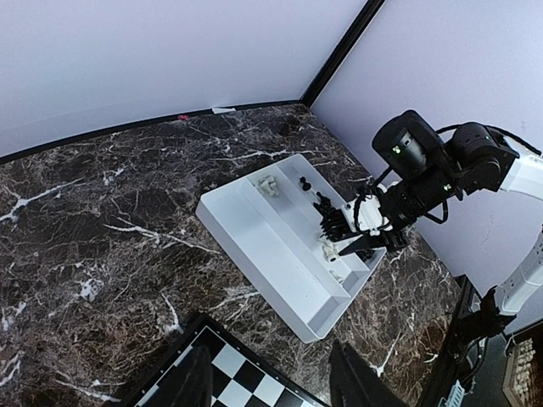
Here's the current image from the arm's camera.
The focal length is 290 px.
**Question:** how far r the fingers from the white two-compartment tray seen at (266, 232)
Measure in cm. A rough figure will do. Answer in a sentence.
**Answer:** The gap is 38 cm.

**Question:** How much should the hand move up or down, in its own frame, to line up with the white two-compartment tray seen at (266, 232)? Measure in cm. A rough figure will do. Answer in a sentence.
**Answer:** It's 15 cm down.

